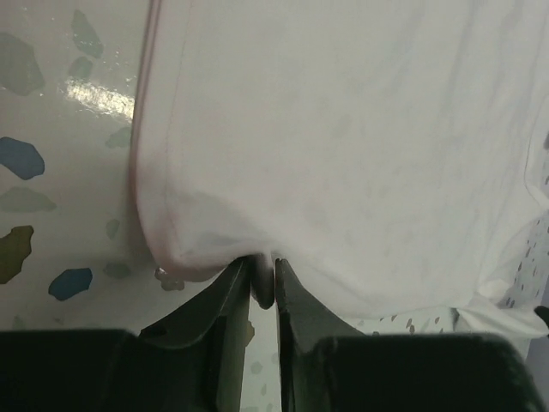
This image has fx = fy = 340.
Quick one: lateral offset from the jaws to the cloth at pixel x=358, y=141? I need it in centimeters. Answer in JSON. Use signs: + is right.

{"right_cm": 6.2}

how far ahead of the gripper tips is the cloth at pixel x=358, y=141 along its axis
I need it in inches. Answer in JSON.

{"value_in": 4.0}

